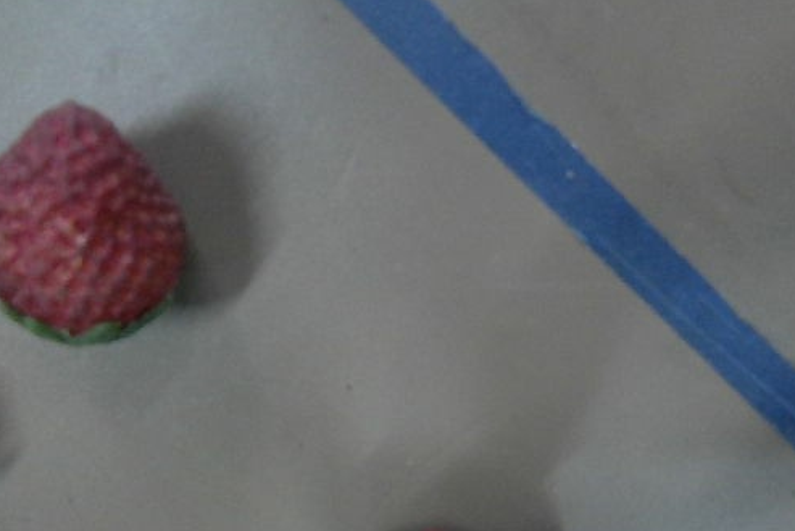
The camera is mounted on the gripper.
To pick up the strawberry at (73, 231), how wide is it across in centimetres? Roughly is fine.
About 3 centimeters across.
Estimate how far from the lens the strawberry at (73, 231) is. (Unit: centimetres) Roughly is fine.
The depth is 11 centimeters.
